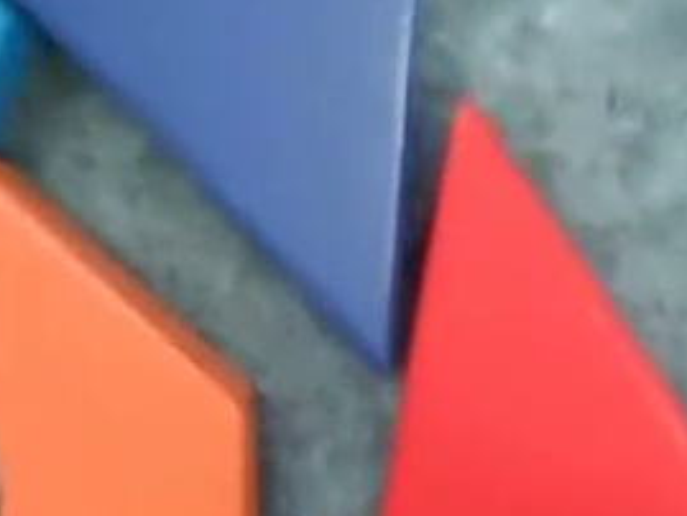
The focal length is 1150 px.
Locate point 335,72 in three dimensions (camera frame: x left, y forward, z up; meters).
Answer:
(0.001, 0.102, 0.016)

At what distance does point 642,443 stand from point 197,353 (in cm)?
4.3

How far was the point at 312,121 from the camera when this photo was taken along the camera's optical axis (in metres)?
0.103

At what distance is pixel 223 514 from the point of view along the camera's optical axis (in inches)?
4.40

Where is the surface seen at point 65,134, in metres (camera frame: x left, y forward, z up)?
(0.027, 0.115, 0.012)

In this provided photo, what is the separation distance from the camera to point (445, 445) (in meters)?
0.107

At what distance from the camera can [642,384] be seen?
0.337 feet

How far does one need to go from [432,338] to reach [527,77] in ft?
0.084

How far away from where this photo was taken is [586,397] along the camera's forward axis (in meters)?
0.104

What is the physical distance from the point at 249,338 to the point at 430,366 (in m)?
0.021

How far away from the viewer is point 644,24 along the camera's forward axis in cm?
10.6

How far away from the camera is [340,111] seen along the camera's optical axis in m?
0.103

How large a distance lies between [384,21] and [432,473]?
0.135 ft

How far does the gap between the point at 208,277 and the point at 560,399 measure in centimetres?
3.7

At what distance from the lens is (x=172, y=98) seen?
101 mm

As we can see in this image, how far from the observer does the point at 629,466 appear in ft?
0.341

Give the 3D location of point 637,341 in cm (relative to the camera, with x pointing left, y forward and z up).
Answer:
(-2.7, 10.4, -0.8)

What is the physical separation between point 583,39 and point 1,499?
0.072 m
